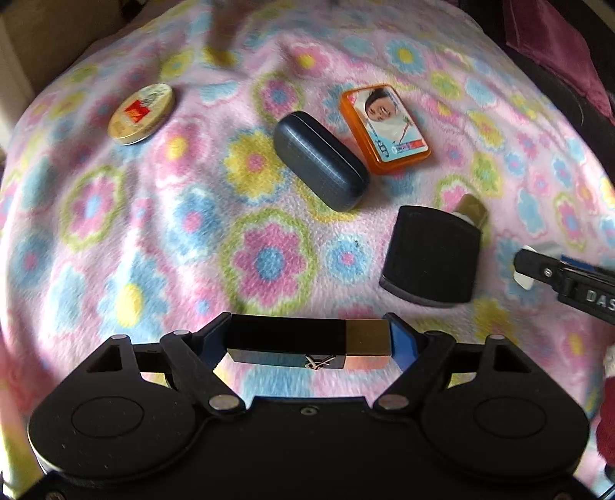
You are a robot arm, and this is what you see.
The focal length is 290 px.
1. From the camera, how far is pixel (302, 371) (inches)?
The depth is 6.4 inches.
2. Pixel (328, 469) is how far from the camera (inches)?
I'd estimate 1.6 inches.
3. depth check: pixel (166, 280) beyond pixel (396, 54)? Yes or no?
no
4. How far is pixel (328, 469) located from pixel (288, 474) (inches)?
~0.3 inches
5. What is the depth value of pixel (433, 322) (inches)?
I'd say 7.3 inches.
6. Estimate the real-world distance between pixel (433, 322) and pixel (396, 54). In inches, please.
About 13.0 inches.
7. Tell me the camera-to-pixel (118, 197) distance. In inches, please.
Pixel (118, 197) sits about 7.8 inches away.
